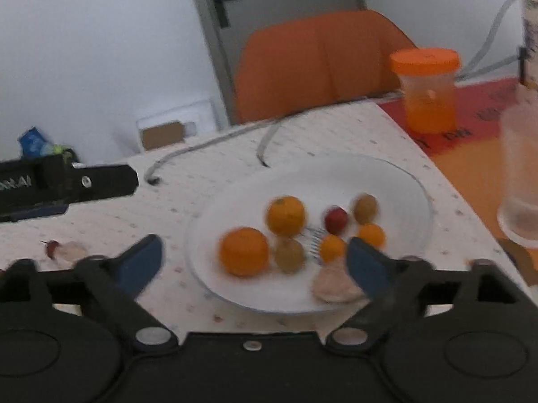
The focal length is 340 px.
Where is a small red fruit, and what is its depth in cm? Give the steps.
Location: (336, 219)
Edges: (327, 231), (343, 209)
Apparent size = √((343 - 327)² + (231 - 209)²) = 27 px
Physical size ≈ 2.3 cm
Depth = focal length × physical size / apparent size = 340 × 2.3 / 27 = 29.0 cm
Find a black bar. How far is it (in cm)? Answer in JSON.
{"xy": [19, 185], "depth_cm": 10.9}
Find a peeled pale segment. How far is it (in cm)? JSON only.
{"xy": [336, 284], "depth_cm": 19.7}
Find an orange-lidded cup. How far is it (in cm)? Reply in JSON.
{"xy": [428, 90], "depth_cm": 38.8}
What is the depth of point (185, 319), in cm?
24.1
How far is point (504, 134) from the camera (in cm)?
20.1
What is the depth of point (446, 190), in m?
0.29
